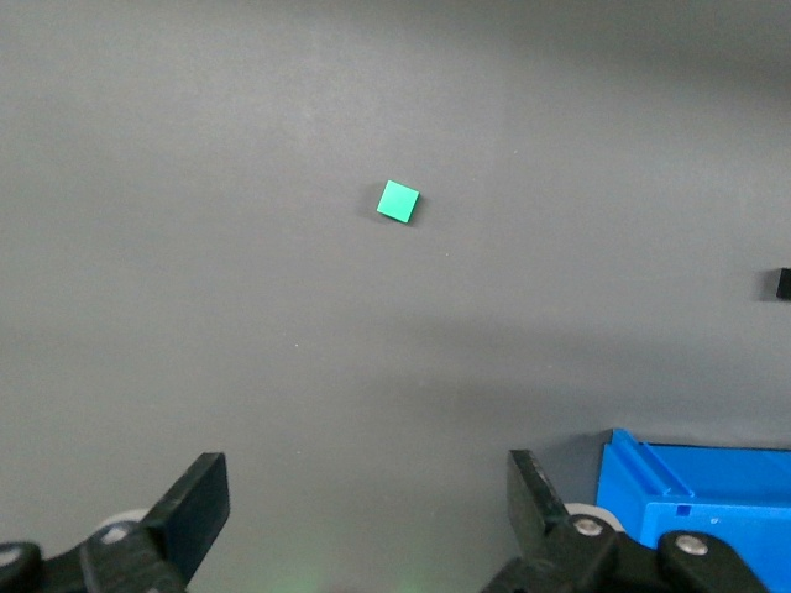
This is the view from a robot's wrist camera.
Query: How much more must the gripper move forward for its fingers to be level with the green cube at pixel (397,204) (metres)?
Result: 0.372 metres or so.
